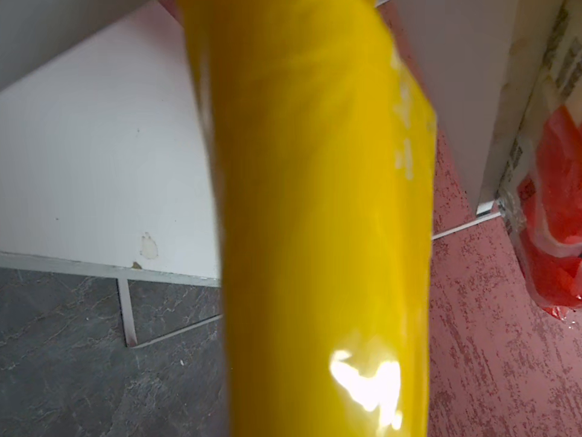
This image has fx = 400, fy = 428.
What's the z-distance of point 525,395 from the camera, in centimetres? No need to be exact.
65

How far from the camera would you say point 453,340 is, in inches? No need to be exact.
27

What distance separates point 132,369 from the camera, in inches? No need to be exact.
15

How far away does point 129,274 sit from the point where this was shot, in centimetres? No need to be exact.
19

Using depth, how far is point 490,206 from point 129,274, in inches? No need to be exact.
9

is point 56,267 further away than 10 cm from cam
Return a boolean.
true

